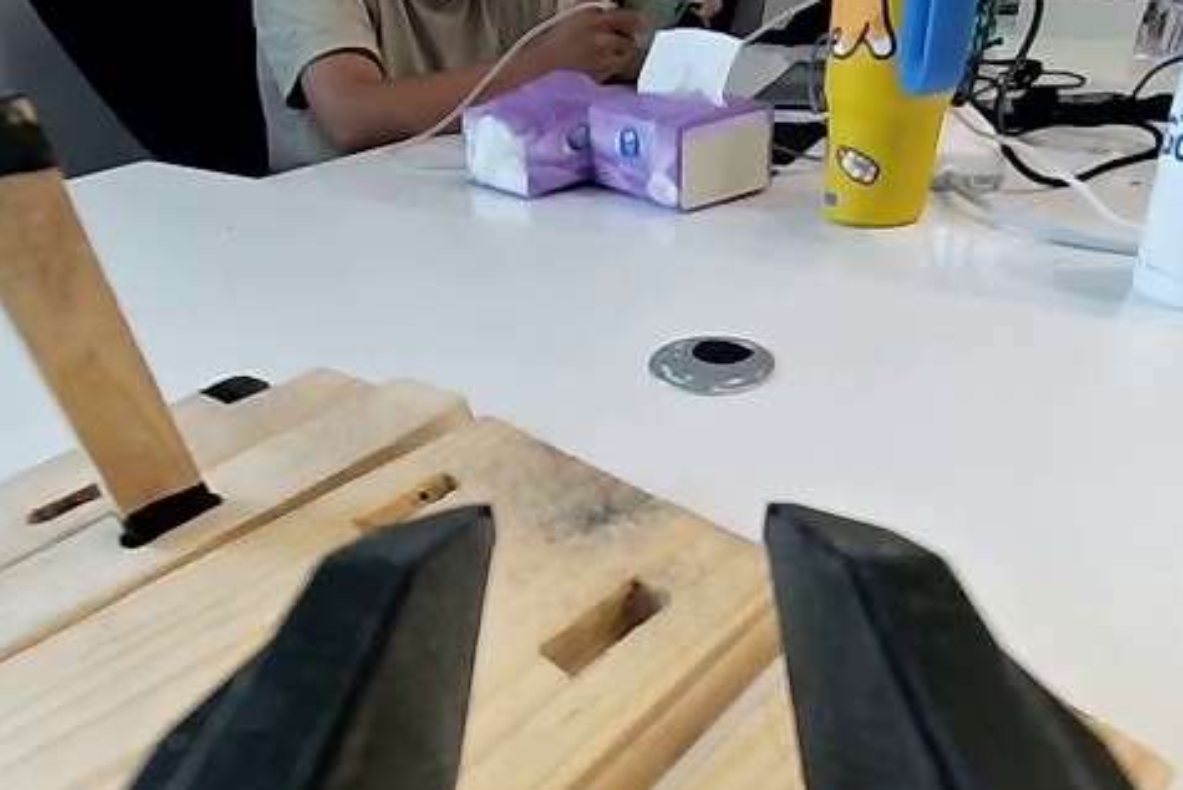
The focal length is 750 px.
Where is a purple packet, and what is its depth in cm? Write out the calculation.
Pixel: (526, 135)
Endpoints: (467, 161), (585, 122)
Span in the image = sqrt((585 - 467)^2 + (161 - 122)^2) = 124 px
Real span: about 10.8 cm
Depth = focal length * real span / span in the image = 750 * 10.8 / 124 = 65.3 cm
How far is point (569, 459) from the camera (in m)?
0.248
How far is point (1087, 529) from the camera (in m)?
0.242
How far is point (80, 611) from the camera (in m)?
0.206
